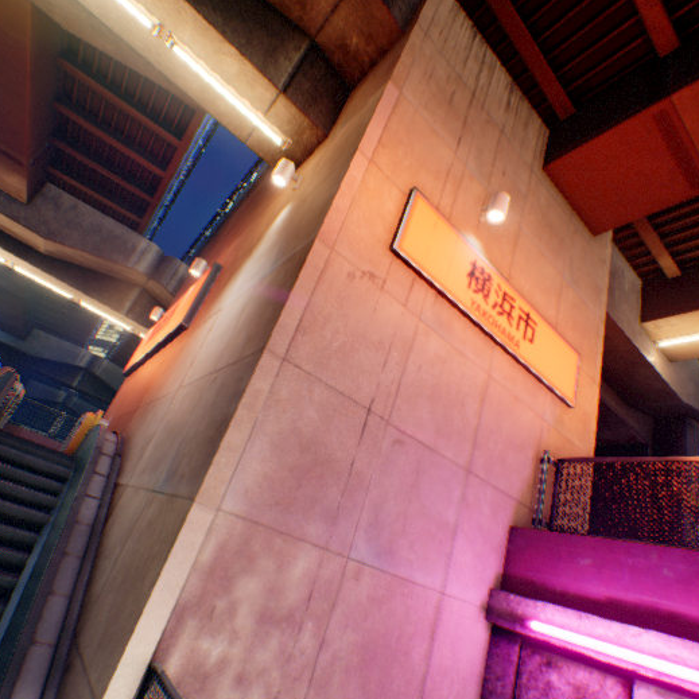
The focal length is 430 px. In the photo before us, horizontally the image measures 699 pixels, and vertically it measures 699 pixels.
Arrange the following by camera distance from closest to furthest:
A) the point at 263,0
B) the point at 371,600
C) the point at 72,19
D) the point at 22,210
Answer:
the point at 371,600, the point at 263,0, the point at 72,19, the point at 22,210

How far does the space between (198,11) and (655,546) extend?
9.35 meters

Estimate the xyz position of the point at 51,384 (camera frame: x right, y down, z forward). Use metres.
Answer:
(-37.71, 4.65, 55.32)

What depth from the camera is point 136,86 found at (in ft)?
40.6

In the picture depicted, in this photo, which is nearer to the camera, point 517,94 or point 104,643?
point 104,643

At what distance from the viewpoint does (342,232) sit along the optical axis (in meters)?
5.17

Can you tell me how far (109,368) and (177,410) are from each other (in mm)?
34791

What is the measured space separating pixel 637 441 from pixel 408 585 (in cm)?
1244

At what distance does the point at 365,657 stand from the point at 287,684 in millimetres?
881

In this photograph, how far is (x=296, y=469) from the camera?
4166 mm

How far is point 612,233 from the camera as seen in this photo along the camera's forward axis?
11106mm

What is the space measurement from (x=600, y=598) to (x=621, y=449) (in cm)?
1141

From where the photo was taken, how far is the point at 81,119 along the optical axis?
1342 cm

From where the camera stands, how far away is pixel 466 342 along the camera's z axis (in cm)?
615

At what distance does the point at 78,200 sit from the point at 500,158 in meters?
16.1

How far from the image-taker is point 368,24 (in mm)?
7505

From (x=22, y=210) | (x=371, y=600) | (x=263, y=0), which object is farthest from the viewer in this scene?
(x=22, y=210)

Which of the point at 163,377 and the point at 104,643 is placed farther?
the point at 163,377

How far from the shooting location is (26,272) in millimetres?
17471

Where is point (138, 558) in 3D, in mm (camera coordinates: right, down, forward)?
(-1960, 1949, 3931)

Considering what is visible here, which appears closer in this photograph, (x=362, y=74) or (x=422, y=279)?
(x=422, y=279)

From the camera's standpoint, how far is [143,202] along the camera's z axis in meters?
16.9

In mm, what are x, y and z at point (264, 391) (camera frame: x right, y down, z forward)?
(-812, 415, 4145)
